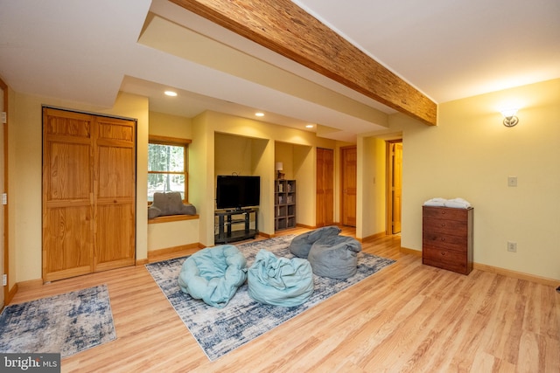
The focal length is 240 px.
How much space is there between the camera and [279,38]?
61.5 inches

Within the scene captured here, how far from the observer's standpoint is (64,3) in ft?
4.33

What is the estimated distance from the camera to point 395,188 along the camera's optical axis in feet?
18.9

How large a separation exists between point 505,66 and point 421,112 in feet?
3.08

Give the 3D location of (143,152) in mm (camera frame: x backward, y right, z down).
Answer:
(-3602, -2058, -516)

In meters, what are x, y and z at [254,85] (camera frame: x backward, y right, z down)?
(-2.50, -0.27, -1.07)

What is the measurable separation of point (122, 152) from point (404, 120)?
15.3 ft

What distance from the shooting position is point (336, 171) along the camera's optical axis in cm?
694

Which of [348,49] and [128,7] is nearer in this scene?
[128,7]

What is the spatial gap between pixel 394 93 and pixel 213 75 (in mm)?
2006

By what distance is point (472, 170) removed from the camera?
355cm

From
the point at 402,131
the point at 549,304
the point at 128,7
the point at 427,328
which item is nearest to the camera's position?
the point at 128,7

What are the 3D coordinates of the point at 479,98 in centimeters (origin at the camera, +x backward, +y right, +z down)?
(-347, 290, -129)

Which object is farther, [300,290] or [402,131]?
[402,131]

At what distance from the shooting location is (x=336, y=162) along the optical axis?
6.95m

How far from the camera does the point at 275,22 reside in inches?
60.6

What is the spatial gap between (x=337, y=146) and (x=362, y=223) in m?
2.80

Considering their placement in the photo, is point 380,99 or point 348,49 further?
point 380,99

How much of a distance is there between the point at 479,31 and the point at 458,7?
1.53ft

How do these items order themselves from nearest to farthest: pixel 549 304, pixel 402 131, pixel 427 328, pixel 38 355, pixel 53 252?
1. pixel 38 355
2. pixel 427 328
3. pixel 549 304
4. pixel 53 252
5. pixel 402 131

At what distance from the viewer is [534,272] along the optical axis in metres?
3.07

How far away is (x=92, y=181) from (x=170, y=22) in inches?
97.8

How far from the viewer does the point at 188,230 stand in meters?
4.40
